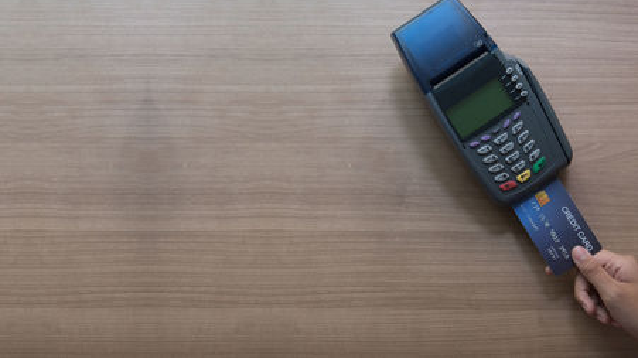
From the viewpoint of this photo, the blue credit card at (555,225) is 30.9 inches away.
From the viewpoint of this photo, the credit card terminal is 31.0 inches away.
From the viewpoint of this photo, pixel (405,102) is 32.3 inches away.
